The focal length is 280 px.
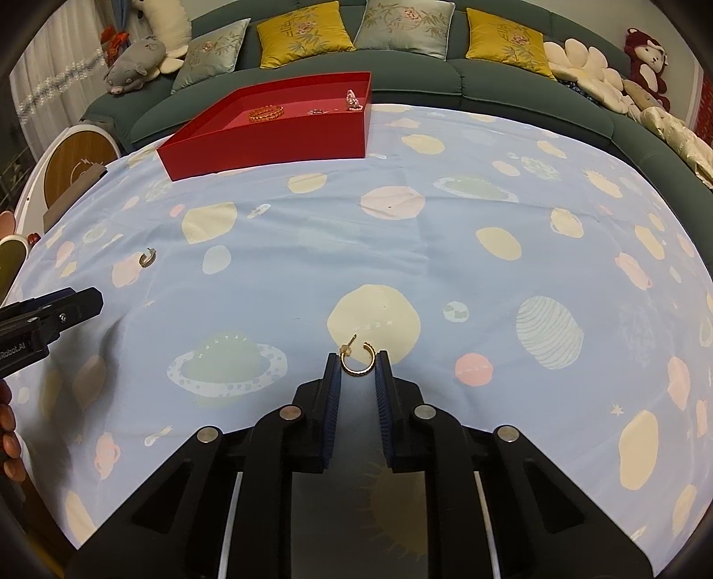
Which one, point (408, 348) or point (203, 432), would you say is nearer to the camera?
point (203, 432)

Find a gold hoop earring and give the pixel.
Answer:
(356, 360)

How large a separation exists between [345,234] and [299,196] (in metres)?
0.06

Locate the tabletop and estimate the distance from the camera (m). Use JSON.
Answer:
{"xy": [445, 267], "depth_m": 0.156}

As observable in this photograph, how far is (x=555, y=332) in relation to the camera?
124 millimetres

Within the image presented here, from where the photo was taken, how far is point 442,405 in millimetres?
111

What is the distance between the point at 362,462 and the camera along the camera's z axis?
0.323 ft

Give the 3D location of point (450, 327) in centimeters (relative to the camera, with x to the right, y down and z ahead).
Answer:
(4.8, 2.0, 13.3)

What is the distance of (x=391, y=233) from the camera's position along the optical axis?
0.575 ft

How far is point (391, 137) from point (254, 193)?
15.7 centimetres

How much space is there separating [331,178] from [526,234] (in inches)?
6.39

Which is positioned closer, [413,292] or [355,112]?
[413,292]

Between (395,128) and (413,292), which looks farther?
(395,128)

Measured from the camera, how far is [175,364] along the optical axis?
12.8cm

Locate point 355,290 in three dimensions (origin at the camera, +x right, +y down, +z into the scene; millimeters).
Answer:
(-1, 1, 151)

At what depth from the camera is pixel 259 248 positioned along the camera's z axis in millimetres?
175

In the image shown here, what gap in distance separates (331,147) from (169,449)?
262 mm

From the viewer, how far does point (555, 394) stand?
10.5cm

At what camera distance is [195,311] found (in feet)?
0.49
